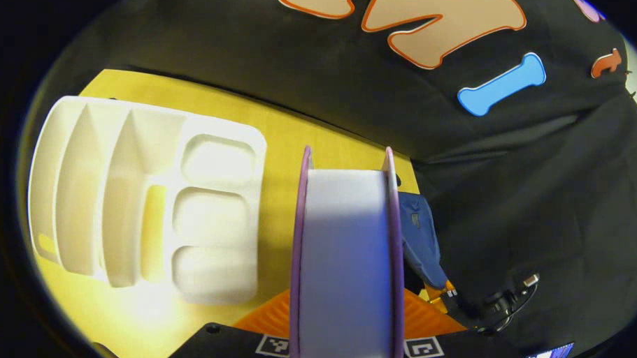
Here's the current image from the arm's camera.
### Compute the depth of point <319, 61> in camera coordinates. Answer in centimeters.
36.3 cm

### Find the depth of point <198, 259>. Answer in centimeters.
19.4 cm

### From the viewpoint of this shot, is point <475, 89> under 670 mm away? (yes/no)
yes

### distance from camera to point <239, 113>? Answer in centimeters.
48.6 cm

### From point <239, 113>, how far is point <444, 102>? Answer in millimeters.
489 mm

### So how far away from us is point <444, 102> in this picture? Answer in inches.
17.8 in

